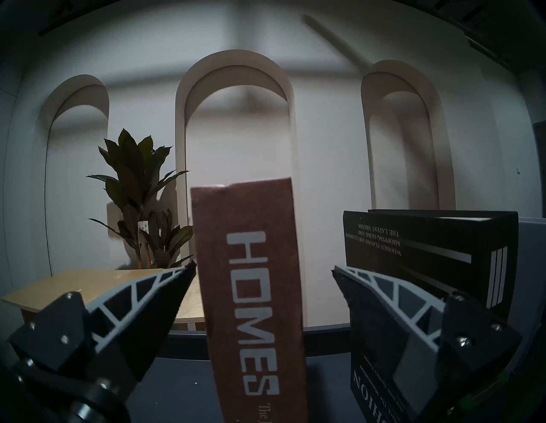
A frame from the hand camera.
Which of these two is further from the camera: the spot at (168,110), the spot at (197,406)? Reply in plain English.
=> The spot at (168,110), it's more distant.
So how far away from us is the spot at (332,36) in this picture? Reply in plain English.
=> It's roughly 5 ft from the lens.
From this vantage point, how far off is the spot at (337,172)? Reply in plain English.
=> Roughly 5 ft.
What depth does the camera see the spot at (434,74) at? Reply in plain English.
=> It's 5 ft away.
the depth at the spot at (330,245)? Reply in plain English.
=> It's about 4 ft away.
